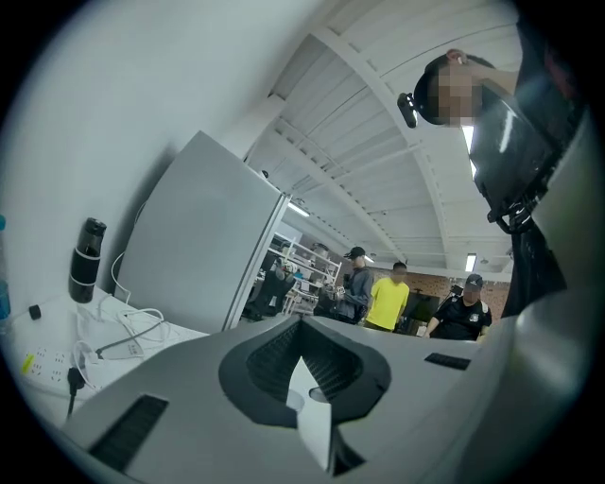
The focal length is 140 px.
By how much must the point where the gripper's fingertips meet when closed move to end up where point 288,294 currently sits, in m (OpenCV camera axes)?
(-0.255, 0.899, 2.436)

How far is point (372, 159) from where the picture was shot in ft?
5.66

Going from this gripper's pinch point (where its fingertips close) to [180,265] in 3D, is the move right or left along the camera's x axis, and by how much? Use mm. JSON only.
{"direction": "left", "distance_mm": 492}

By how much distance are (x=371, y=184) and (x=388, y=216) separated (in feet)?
3.29

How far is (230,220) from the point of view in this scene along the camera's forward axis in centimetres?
57.9

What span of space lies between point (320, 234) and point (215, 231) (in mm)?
4091

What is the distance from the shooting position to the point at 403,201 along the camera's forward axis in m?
2.19

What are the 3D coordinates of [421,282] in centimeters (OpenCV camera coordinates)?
(370.4, 122.2, 361.7)

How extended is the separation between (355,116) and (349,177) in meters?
1.05

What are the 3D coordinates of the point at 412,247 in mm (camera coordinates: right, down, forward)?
(3111, 117, 3444)

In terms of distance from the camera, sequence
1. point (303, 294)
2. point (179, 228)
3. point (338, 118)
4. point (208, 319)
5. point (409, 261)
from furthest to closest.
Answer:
point (409, 261) → point (303, 294) → point (338, 118) → point (208, 319) → point (179, 228)

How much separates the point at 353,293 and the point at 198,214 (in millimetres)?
1581

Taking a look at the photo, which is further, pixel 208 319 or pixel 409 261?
pixel 409 261

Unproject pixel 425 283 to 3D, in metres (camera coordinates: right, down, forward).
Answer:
(3.804, 1.236, 3.505)

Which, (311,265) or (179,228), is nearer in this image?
(179,228)

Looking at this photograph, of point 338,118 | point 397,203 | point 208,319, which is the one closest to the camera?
point 208,319

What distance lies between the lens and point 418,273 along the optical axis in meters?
3.81

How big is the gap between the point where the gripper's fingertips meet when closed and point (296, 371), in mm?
587

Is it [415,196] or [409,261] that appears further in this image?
[409,261]

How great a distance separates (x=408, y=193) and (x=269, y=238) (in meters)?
2.43

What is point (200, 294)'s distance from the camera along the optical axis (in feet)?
1.70

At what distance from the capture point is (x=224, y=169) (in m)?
0.53

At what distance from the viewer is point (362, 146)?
5.266 ft

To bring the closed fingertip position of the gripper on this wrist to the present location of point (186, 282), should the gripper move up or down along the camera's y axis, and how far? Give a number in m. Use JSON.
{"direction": "down", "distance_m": 0.107}

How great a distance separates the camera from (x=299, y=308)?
4.15m

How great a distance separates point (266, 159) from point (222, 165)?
7.958ft

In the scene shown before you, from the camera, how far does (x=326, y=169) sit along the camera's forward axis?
2300 millimetres
